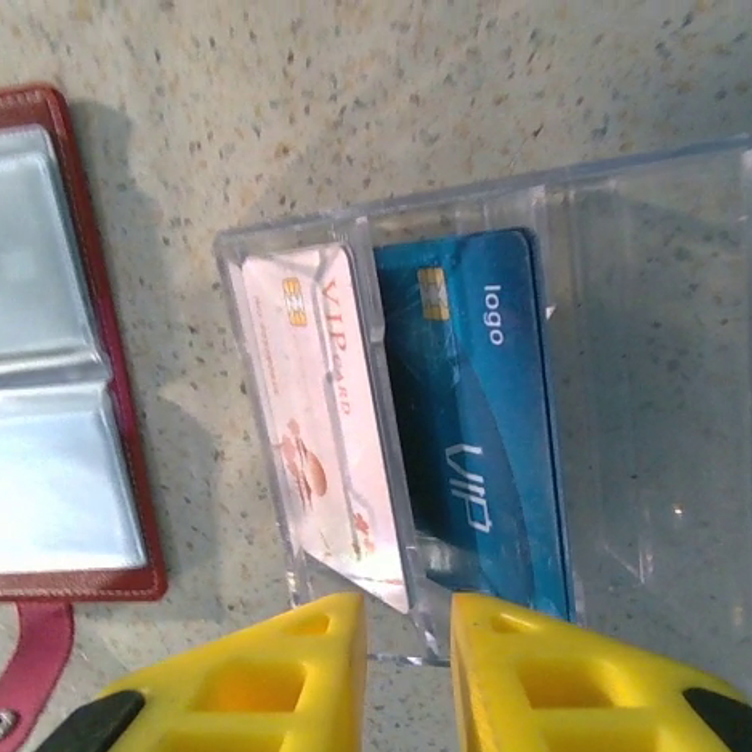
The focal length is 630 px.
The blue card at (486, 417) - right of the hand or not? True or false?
true

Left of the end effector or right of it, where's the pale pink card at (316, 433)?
left

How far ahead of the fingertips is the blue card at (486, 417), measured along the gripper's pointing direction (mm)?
48 mm

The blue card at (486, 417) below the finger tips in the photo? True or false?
false

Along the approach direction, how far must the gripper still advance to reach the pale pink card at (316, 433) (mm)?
70 mm

